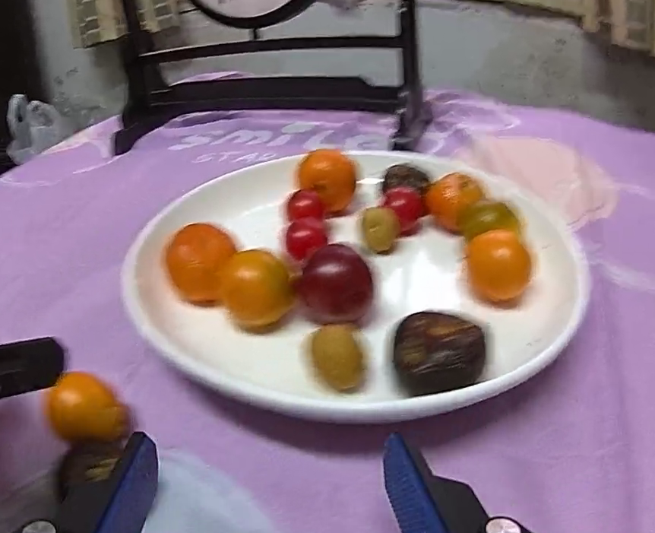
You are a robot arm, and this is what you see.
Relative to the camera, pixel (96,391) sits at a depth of 0.175 m.
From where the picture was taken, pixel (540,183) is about 0.346 m away.
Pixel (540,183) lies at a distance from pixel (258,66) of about 0.956 m.
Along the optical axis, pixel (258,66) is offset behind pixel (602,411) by 0.942 m.
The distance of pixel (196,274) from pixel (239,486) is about 0.111 m.
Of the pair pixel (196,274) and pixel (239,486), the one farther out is pixel (196,274).
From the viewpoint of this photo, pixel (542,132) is 0.431 m away.
